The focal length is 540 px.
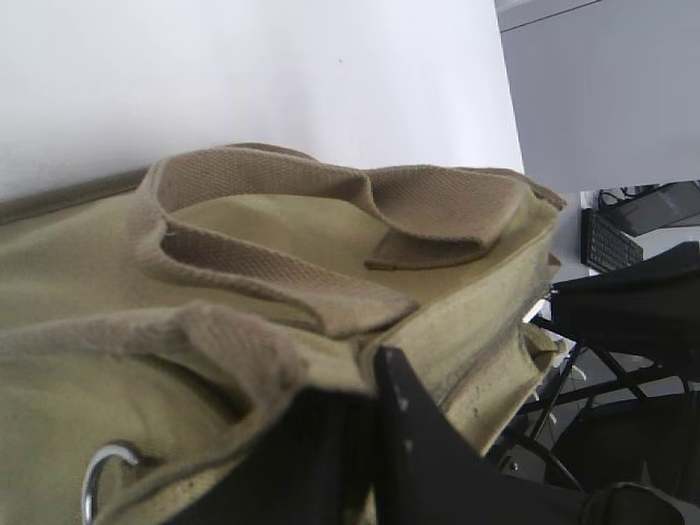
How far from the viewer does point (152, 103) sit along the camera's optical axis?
0.976 feet

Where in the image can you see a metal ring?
(104, 481)

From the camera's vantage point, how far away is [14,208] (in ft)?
0.783

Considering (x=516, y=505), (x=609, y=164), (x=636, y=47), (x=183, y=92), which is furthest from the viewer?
(x=609, y=164)

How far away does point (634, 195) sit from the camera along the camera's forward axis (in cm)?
146.4

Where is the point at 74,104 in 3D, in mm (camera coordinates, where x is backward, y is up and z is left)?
(-267, 69, 135)

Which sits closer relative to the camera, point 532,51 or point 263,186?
point 263,186

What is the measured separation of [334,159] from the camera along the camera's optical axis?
406mm

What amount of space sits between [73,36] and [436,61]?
1.131ft

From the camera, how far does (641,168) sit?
3.268 ft

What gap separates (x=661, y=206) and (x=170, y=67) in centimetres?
154.5

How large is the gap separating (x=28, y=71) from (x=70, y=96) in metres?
0.020

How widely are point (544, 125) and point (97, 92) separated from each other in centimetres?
89.1

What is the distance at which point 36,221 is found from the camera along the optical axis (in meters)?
0.240

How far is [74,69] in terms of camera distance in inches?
10.53

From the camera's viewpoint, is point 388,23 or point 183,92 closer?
point 183,92

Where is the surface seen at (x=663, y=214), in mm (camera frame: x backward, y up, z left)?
(-1563, 86, -902)

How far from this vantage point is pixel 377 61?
0.451 m
